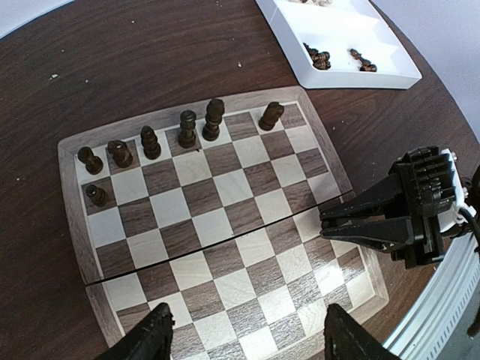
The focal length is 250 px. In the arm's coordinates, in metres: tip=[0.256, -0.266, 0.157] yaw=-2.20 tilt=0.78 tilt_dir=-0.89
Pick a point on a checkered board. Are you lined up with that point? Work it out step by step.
Checkered board: pixel (250, 296)
Going straight down, the gripper lands at: (215, 291)
Gap right in the image ≈ 0.032 m
Gap up in the image ≈ -0.004 m
Image right, in the arm's axes = (cos(yaw), sin(yaw)) = (cos(-2.20), sin(-2.20)) = (-0.589, -0.808)
Image up, in the arm's axes = (-sin(yaw), cos(yaw)) = (0.808, -0.589)
Move = gap right × image right + gap up × image up = 0.032 × (-0.589, -0.808) + (-0.004) × (0.808, -0.589) = (-0.022, -0.024) m
New position = tip + move = (0.256, -0.266) + (-0.022, -0.024) = (0.234, -0.290) m
Length of the move = √((-0.022)² + (-0.024)²) = 0.033 m
Lined up (within 0.02 m)? 0.033 ≥ 0.02, so no
